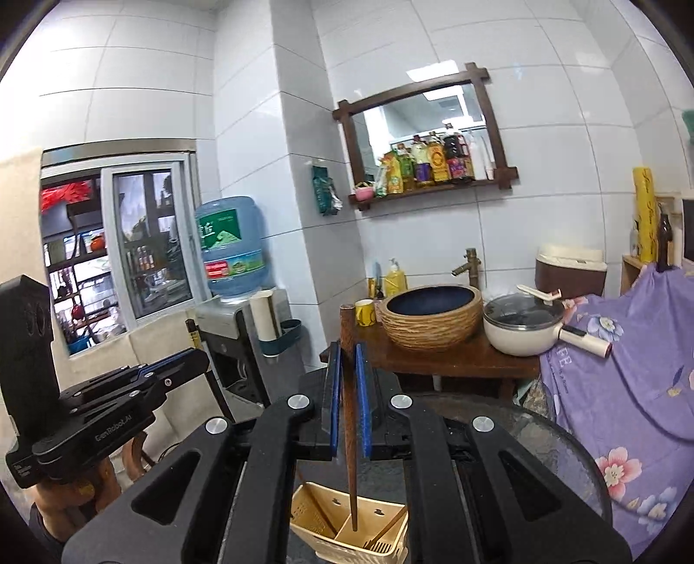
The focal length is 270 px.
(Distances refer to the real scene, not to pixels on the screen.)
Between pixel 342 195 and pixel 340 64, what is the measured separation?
78.0 cm

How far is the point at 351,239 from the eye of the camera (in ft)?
4.18

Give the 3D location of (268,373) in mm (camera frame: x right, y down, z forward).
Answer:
(-315, 376, 1000)

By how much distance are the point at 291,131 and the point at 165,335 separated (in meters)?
1.00

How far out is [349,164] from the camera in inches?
48.48

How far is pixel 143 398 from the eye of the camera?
0.324 ft

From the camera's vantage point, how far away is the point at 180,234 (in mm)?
1055

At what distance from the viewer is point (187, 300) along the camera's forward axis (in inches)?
43.34

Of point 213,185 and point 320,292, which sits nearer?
point 320,292

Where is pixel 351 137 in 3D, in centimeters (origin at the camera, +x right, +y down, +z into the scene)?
(2.5, -70.1, 118.5)

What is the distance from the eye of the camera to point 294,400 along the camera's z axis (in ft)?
0.24

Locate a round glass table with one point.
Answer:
(542, 456)

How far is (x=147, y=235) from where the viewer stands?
3.081 feet

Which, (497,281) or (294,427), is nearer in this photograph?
(294,427)

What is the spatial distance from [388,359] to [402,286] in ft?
1.45

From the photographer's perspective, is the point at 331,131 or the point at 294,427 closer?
the point at 294,427

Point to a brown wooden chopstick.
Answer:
(348, 417)

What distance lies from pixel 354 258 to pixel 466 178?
63.9 centimetres

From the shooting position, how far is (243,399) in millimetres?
1030
